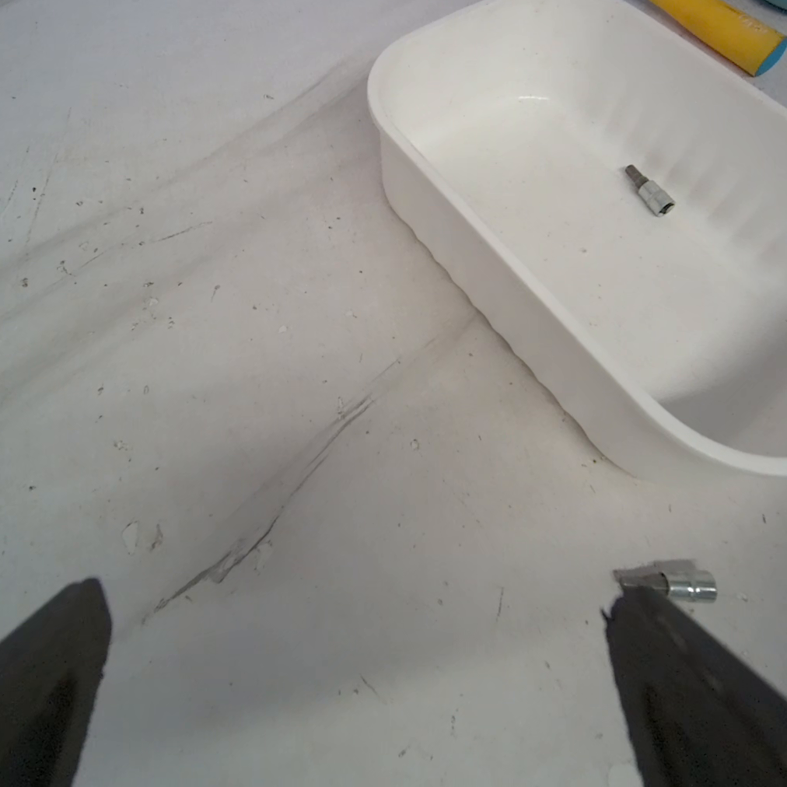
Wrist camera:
If the yellow handle were slid straight up to the top edge of the photo, would it still be in the right half?
yes
If the wrist camera were remounted upside down, on which side of the yellow handle would the gripper show up in its photos, right or left?
right
